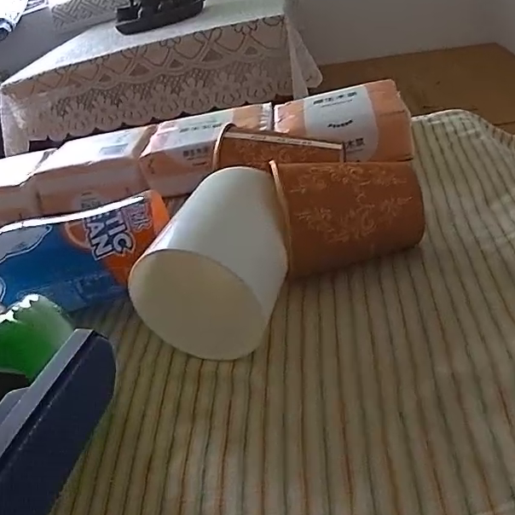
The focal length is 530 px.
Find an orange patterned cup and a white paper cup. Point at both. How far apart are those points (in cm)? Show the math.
Orange patterned cup: pixel (350, 212), depth ≈ 29.6 cm
White paper cup: pixel (207, 281), depth ≈ 24.4 cm
Difference across the image ≈ 7.7 cm
Depth difference = 29.6 - 24.4 = 5.2 cm
Distance = sqrt(difference across the image^2 + depth difference^2) = sqrt(7.7^2 + 5.2^2) = 9.3 cm
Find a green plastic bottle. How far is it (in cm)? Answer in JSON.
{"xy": [22, 339], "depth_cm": 21.0}
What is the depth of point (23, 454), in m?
0.067
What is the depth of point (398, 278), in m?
0.306
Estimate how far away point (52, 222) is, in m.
0.300
